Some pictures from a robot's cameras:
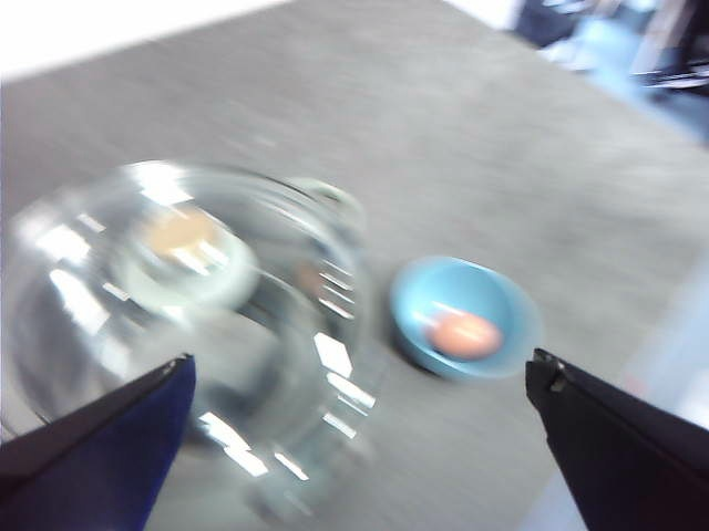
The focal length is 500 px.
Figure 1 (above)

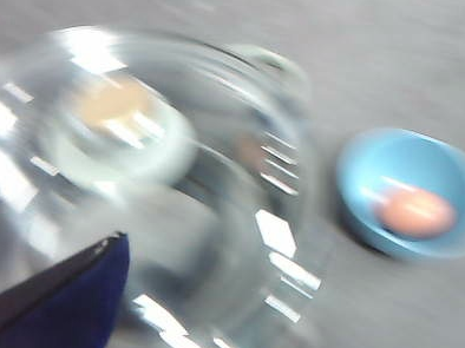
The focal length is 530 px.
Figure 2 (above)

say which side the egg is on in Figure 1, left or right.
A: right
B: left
A

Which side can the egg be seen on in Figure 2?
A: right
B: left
A

